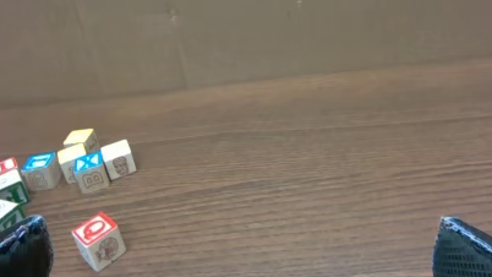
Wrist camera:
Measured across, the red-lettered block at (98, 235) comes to 3.5 centimeters.
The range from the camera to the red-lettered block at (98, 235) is 33.2 centimeters.
